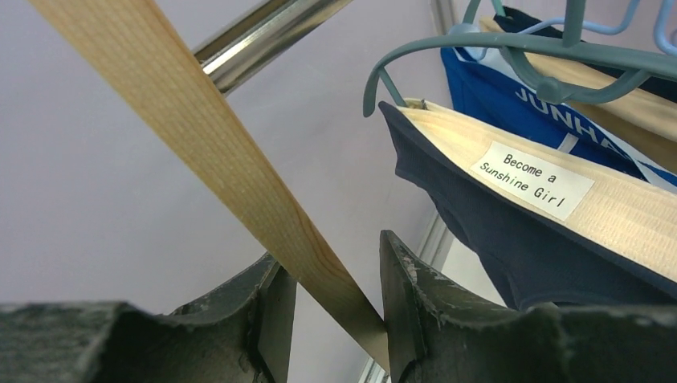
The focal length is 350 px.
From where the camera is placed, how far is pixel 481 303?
7.3 centimetres

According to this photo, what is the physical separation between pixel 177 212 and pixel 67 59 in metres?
0.132

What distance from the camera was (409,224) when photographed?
2.204 feet

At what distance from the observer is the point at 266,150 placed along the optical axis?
37.0 cm

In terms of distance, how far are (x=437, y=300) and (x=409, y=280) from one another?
0.014 m

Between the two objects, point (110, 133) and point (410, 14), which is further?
point (410, 14)

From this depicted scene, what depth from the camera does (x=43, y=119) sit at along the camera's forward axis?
223 millimetres

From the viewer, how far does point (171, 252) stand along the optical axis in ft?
0.984

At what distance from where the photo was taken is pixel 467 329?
1.71 inches

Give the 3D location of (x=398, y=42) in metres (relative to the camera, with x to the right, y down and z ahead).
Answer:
(0.094, -0.231, 0.537)

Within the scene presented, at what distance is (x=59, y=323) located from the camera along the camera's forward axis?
0.033m

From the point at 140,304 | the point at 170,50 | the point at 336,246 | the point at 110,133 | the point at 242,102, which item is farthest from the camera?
the point at 336,246

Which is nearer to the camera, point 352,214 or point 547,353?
point 547,353

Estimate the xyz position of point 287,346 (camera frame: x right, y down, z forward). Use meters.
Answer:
(-0.016, 0.048, 0.107)

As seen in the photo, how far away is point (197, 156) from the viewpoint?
0.212 ft

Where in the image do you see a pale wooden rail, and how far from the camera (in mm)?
[182, 119], 61 mm

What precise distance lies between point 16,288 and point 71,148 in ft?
0.319

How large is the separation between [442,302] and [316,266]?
0.104 feet

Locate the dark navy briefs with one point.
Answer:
(519, 256)
